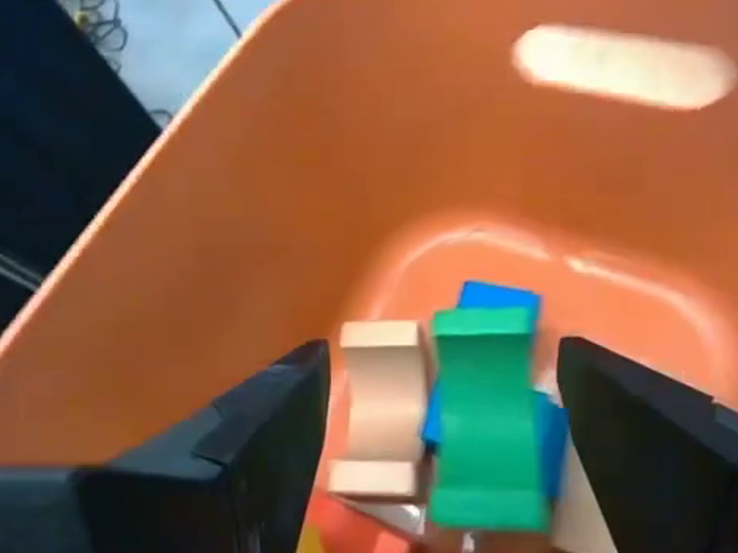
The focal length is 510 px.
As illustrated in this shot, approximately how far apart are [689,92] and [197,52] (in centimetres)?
201.5

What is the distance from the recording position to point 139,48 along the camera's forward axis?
6.487 ft

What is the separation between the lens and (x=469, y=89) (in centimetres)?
17.5

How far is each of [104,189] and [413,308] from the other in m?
1.270

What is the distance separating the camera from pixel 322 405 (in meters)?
0.095

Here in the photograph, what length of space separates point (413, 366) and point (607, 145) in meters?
0.101

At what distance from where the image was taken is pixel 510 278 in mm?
212

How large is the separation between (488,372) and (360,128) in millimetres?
97

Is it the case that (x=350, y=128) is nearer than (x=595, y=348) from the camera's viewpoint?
No

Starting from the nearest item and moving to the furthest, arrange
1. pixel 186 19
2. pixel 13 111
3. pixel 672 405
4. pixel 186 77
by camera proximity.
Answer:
1. pixel 672 405
2. pixel 13 111
3. pixel 186 77
4. pixel 186 19

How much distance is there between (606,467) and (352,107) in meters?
0.140

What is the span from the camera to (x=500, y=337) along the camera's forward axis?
0.484 ft

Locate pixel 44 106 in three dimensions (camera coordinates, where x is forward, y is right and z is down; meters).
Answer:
(1.116, -0.684, -0.361)

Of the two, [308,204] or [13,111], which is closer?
[308,204]

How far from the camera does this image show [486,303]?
180 millimetres

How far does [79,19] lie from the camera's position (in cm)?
218.6

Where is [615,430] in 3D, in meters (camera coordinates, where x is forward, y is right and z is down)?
(0.081, 0.041, 0.025)

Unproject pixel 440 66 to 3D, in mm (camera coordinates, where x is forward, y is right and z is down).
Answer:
(170, 24, -70)

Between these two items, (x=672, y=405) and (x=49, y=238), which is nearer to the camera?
(x=672, y=405)

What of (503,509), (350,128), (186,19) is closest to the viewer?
(503,509)

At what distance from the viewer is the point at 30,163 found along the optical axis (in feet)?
3.611

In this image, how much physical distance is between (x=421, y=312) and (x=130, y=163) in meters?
1.331

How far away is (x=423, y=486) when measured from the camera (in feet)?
0.548
